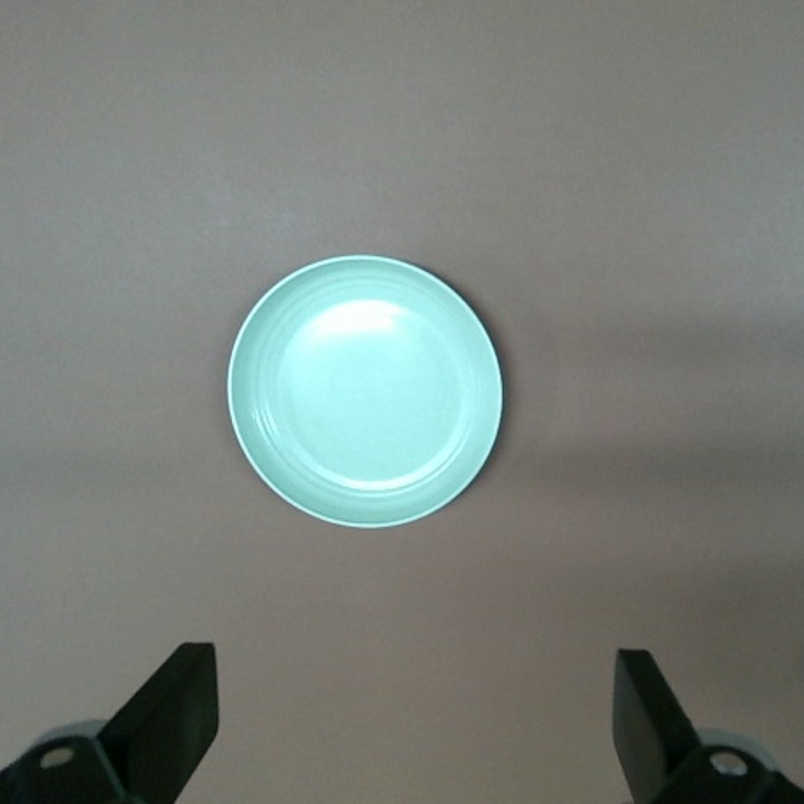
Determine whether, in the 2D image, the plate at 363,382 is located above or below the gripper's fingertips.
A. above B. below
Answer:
A
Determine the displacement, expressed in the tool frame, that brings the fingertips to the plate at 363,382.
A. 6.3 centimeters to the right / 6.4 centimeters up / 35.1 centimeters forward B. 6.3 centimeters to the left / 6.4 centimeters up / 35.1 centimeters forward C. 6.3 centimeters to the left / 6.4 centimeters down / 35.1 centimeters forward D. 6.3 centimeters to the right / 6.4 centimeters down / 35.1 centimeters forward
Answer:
B
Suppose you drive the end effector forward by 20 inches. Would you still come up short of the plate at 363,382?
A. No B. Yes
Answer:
A
